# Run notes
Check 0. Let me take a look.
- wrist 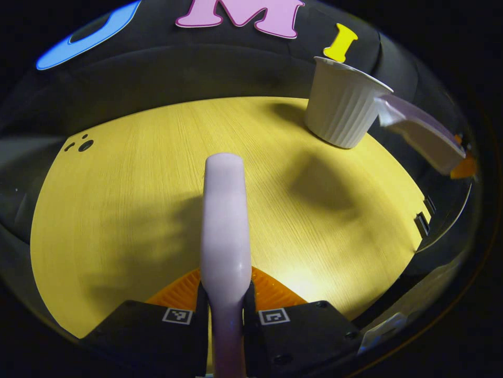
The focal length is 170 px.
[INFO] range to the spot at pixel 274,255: 209 mm
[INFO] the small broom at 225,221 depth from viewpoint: 121 mm
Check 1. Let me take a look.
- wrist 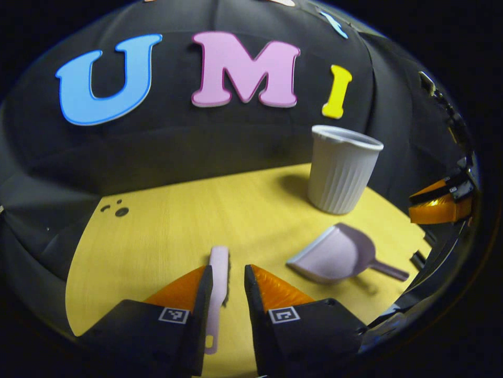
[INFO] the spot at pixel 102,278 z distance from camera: 220 mm
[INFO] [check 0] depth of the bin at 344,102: 282 mm
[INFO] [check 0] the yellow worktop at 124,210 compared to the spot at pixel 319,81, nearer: The yellow worktop at 124,210
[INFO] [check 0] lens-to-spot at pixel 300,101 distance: 574 mm
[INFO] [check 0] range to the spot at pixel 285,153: 342 mm
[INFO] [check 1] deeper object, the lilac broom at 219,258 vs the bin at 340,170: The bin
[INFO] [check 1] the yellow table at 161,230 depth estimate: 392 mm
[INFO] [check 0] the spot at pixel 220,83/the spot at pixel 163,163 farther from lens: The spot at pixel 220,83
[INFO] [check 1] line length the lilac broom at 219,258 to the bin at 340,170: 362 mm
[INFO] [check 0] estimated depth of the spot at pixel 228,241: 113 mm
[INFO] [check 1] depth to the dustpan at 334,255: 343 mm
